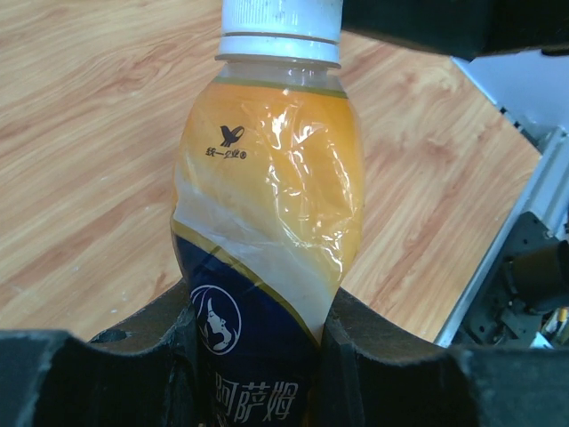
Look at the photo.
Query: Tell me the distance from the viewpoint to the amber bottle at [271, 179].
a) 0.05 m b) 0.08 m c) 0.03 m d) 0.02 m
Result: b
Query: I'm wondering how far the point at [546, 342] is from the amber bottle at [271, 179].
a) 0.76 m b) 0.47 m
Result: b
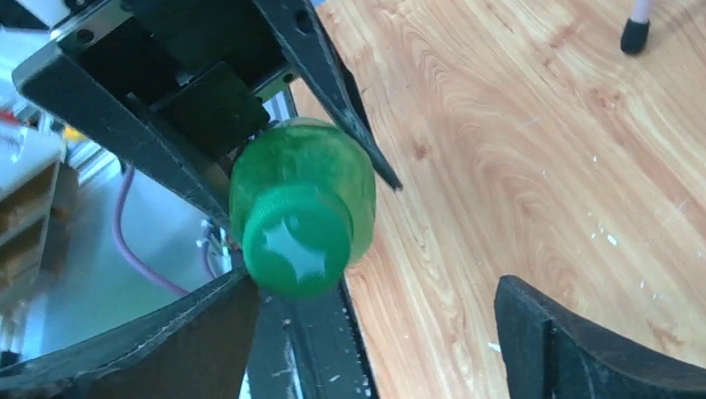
Query: Tell me the distance from the viewpoint to the point at [629, 156].
a) 0.18 m b) 0.35 m
Result: b
Query: I'm wondering how far the point at [571, 334] is from the cap at [298, 241].
a) 0.07 m b) 0.13 m
Result: a
